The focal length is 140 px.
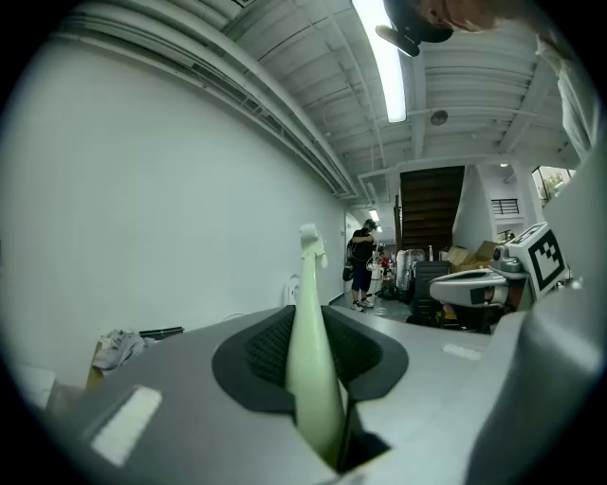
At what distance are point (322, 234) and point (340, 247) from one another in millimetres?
812

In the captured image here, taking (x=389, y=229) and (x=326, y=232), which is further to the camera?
(x=389, y=229)

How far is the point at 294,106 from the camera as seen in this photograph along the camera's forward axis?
40.05 inches

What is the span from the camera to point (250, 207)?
3.957 feet

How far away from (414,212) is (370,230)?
122.7 cm

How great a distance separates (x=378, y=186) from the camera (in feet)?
9.25

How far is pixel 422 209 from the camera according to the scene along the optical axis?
2.42 metres

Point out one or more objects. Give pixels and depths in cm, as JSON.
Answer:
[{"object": "brush handle", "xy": [313, 361], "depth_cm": 7.0}]

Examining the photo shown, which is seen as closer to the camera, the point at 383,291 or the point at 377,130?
the point at 377,130

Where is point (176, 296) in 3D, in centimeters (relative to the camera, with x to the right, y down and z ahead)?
(-80.2, 36.0, 67.9)

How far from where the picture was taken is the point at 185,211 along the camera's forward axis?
760mm

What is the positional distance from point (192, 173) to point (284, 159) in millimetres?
1096

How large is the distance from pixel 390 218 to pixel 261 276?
411.3 centimetres

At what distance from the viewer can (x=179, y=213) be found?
730 millimetres

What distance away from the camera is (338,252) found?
9.461 feet

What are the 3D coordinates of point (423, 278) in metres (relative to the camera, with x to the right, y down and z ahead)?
(1.762, 0.582, 1.761)

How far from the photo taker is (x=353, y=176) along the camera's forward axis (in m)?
2.46

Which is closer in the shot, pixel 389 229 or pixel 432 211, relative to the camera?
pixel 432 211
